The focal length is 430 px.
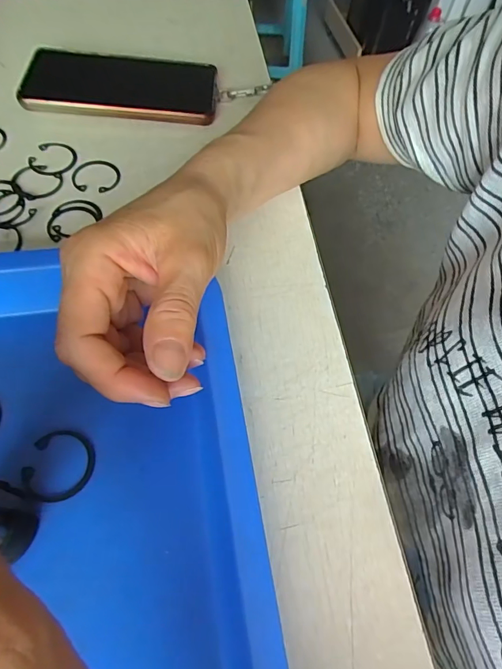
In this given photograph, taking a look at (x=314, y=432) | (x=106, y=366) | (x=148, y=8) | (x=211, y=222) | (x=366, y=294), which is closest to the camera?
(x=106, y=366)

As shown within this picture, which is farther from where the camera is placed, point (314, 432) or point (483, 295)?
point (314, 432)

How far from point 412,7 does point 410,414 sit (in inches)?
67.97

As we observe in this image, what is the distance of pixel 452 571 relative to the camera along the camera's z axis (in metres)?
0.206

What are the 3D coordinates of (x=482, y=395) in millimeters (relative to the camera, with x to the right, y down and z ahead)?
(109, 28, 200)

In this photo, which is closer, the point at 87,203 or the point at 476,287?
the point at 476,287

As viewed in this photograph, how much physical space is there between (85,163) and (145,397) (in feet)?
0.790

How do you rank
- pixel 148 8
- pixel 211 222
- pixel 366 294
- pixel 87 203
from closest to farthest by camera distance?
pixel 211 222, pixel 87 203, pixel 148 8, pixel 366 294

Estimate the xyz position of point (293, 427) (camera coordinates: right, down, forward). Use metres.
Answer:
(0.024, 0.054, 0.248)

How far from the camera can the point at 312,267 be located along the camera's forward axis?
30.2 cm

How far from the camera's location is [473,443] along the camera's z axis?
0.201 metres

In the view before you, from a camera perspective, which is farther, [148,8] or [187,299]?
[148,8]

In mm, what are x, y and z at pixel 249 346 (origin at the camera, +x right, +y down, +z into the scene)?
(-1, 8, 270)

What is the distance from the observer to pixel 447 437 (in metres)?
0.220

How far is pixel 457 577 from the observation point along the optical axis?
20.0 cm

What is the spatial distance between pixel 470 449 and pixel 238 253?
189mm

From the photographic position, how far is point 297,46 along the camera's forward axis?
1442 mm

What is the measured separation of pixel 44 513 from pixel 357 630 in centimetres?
16.1

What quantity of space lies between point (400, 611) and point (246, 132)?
0.272 metres

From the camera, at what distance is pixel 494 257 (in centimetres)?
22.0

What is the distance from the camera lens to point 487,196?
23.6 centimetres

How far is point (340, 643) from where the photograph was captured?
0.200m

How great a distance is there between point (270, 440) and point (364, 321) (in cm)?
96.1
